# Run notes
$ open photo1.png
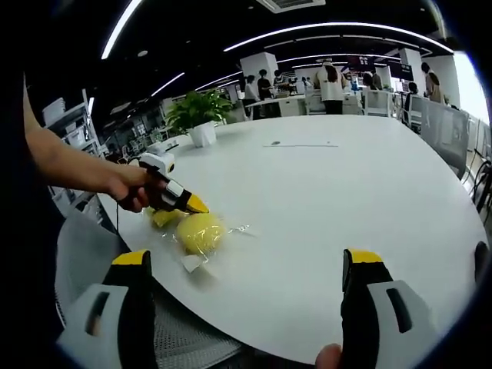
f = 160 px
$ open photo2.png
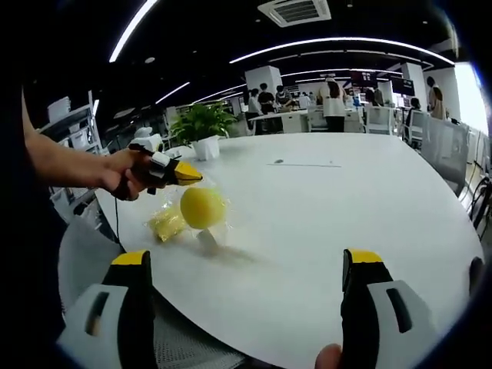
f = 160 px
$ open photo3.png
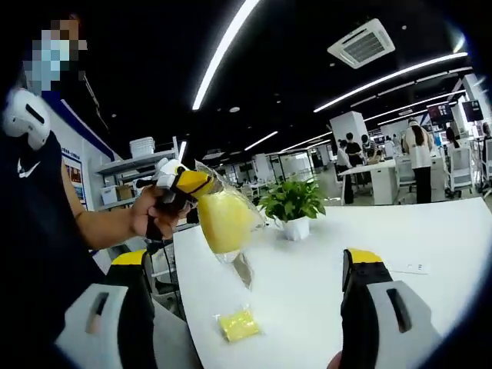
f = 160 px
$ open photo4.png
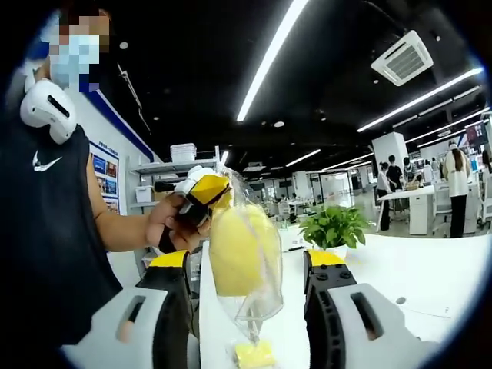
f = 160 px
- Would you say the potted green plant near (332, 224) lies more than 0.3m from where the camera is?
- yep
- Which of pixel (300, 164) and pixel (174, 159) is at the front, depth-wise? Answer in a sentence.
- Of pixel (300, 164) and pixel (174, 159), the camera is closer to pixel (174, 159).
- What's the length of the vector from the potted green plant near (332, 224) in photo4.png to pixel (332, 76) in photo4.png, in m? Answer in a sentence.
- The 3D distance between the potted green plant near (332, 224) in photo4.png and pixel (332, 76) in photo4.png comes to 2.425m.
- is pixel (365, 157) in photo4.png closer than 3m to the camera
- nope
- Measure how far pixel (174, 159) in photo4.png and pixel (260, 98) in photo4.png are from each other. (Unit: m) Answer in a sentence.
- As the crow flies, pixel (174, 159) in photo4.png to pixel (260, 98) in photo4.png is 1.783m.
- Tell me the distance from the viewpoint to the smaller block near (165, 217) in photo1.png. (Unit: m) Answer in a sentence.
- The range from the camera to the smaller block near (165, 217) in photo1.png is 0.341m.
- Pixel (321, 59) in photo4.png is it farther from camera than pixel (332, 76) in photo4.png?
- nope
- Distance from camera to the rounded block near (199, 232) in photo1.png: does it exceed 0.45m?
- nope
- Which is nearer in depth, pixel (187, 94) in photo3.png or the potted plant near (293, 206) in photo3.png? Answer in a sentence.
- Between pixel (187, 94) in photo3.png and the potted plant near (293, 206) in photo3.png, the one that comes first in depth is the potted plant near (293, 206) in photo3.png.
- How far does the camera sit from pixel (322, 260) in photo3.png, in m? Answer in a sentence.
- Looking through the camera, pixel (322, 260) in photo3.png is about 0.543m away.
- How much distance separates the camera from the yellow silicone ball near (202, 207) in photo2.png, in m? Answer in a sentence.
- From the look of it, the yellow silicone ball near (202, 207) in photo2.png is 0.254m from the camera.
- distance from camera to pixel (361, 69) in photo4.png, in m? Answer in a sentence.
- Seen from the camera, pixel (361, 69) in photo4.png lies at a depth of 1.583m.
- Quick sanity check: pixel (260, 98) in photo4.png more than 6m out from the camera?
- nope
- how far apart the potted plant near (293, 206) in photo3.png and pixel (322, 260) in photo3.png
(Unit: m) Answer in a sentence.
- In the real scene, the potted plant near (293, 206) in photo3.png and pixel (322, 260) in photo3.png are separated by 0.291m, point to point.
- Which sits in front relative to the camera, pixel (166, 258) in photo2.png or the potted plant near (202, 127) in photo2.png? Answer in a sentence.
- From the camera's viewpoint, the closer of pixel (166, 258) in photo2.png and the potted plant near (202, 127) in photo2.png is pixel (166, 258) in photo2.png.
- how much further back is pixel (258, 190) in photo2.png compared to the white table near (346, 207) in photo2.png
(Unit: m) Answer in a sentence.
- Depth-wise, pixel (258, 190) in photo2.png exceeds the white table near (346, 207) in photo2.png by 0.159m.
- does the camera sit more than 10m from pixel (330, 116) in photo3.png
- nope
